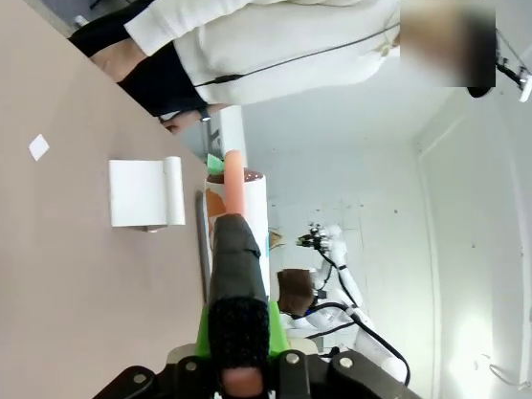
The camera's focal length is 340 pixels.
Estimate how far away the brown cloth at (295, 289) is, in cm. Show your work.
Actual size ≈ 15.4 cm
Edges: (295, 269), (295, 315)
Apparent size = 315 − 269 = 46 px
Depth = focal length × actual size ÷ apparent size = 340 × 15.4 ÷ 46 = 113.8 cm
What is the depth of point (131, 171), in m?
0.508
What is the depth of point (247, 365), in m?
0.108
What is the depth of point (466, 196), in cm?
269.9
